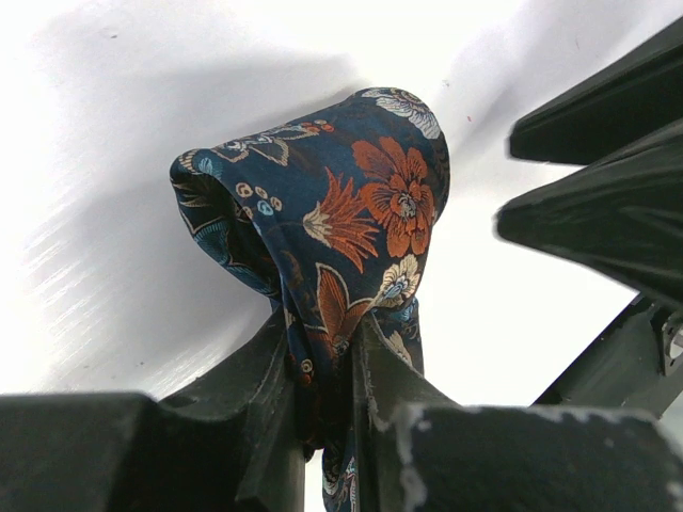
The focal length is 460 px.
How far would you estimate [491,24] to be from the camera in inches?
6.86

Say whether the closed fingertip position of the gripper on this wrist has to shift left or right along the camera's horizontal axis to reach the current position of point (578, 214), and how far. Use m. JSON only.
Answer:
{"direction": "right", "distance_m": 0.070}

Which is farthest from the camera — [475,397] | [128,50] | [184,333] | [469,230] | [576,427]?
[475,397]

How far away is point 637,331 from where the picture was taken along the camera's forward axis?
324 mm

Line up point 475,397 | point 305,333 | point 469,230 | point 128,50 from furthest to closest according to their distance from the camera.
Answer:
point 475,397
point 469,230
point 128,50
point 305,333

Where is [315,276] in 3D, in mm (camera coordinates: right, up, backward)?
(-5, -4, -94)

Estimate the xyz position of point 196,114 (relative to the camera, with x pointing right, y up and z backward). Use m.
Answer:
(-0.042, 0.041, -0.134)

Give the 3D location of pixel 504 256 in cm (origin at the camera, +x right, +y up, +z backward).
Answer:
(7.9, 0.0, -22.2)

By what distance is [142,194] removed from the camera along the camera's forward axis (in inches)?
5.26

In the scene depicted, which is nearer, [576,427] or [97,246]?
[576,427]

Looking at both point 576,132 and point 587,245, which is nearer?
point 587,245

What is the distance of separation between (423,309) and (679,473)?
0.582 ft

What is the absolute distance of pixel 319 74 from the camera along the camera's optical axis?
148 mm

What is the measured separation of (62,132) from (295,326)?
8.1 cm

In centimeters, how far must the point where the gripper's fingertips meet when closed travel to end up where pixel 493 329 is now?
12.2

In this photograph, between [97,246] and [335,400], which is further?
[97,246]

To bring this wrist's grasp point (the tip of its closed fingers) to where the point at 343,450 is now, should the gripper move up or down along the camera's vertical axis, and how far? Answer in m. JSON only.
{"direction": "down", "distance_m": 0.028}

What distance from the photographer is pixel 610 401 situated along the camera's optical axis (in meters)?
0.334

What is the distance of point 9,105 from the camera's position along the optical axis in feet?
0.367

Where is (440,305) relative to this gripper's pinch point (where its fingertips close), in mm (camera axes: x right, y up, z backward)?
(49, -4, -62)

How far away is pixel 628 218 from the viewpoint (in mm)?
124

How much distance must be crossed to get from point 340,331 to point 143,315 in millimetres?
77

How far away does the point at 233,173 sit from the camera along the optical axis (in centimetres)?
9.0

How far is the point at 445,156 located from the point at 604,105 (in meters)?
0.063

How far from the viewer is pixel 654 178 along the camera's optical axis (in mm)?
113
